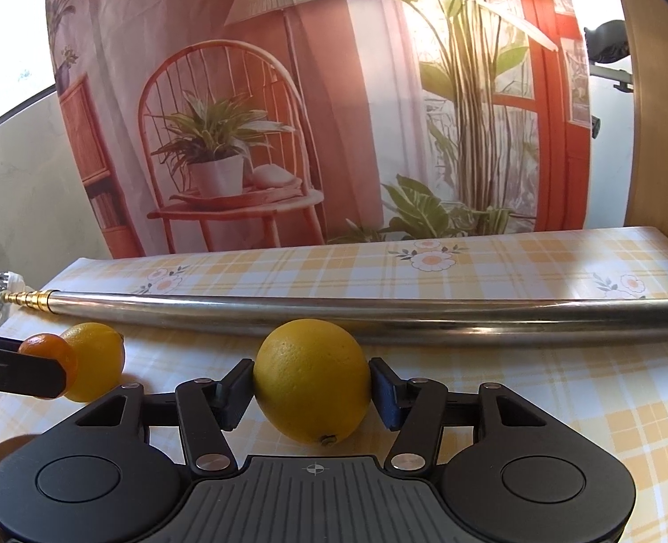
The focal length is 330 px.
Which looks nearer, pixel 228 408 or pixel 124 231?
pixel 228 408

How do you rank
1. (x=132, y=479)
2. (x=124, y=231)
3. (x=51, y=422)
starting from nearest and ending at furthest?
(x=132, y=479) → (x=51, y=422) → (x=124, y=231)

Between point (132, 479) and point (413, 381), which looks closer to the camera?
point (132, 479)

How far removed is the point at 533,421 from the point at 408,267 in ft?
0.702

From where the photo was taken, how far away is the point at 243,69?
505 mm

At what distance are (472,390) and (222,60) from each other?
2.081 feet

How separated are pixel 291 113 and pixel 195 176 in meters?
0.264

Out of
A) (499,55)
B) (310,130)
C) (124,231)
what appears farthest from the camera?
(124,231)

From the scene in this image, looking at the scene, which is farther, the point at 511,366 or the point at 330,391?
the point at 511,366

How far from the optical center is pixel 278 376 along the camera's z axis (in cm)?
11.6

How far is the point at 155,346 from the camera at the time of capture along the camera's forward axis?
0.749 feet

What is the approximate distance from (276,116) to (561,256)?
1.652 feet

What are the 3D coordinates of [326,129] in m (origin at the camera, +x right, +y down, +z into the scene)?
(-0.010, -0.249, 0.544)

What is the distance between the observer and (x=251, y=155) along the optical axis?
1.974 feet

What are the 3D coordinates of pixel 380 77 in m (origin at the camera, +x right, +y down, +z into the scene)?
(0.078, -0.313, 0.467)

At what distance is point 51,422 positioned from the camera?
16.1cm

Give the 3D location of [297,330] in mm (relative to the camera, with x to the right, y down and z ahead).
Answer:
(-14, 23, 129)

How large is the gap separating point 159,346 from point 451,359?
0.209 meters

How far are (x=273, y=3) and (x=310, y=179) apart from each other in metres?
0.344

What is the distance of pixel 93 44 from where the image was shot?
1.653ft

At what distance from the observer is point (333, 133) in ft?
1.788

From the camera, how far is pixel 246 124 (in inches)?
22.30

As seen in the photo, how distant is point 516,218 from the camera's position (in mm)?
505
